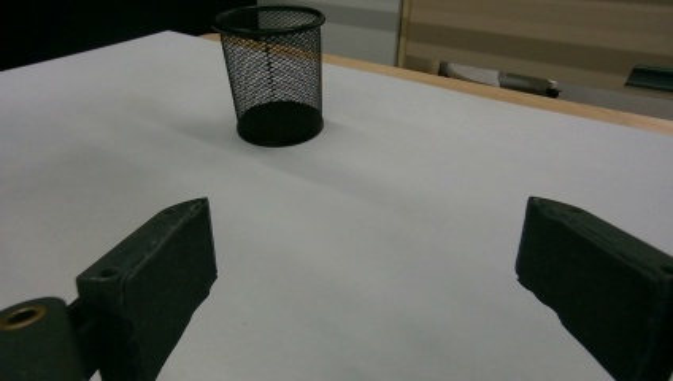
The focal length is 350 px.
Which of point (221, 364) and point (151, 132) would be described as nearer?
point (221, 364)

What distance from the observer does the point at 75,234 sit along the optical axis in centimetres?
22.1

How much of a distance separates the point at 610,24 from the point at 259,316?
139.1 cm

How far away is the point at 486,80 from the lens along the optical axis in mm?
1819

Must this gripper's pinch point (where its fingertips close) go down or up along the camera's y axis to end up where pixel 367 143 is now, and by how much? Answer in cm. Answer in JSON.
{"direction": "up", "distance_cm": 4.8}

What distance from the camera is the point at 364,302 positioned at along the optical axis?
0.18 m

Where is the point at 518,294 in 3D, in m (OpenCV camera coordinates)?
(0.098, 0.056, 0.184)

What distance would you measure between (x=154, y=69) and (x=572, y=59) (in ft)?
4.28

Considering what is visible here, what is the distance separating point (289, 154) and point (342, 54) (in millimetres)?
1430

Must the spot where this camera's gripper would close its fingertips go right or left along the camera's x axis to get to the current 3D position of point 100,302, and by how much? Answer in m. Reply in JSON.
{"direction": "left", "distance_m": 0.049}

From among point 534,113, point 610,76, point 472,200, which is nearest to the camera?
point 472,200

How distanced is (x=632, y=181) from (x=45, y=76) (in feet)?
2.12

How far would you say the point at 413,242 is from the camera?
0.704 feet

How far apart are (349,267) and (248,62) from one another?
17.0cm

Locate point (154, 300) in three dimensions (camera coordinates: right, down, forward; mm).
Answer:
(-36, 22, 68)

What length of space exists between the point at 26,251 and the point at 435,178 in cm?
27.7

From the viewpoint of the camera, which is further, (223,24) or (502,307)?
(223,24)

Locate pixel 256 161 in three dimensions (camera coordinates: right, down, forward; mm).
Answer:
(-66, -24, 287)

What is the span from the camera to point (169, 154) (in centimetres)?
29.6

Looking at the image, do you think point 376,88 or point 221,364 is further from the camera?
point 376,88

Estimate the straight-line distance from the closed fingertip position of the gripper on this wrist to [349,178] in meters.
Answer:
0.16

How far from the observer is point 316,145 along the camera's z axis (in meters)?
0.31

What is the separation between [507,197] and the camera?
248 mm

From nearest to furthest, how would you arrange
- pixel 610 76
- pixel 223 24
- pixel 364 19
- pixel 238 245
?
pixel 238 245, pixel 223 24, pixel 610 76, pixel 364 19

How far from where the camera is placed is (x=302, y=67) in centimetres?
27.5

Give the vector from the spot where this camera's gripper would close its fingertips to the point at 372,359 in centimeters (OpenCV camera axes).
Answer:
(0.8, 7.1, 4.5)

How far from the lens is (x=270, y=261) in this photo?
0.669ft
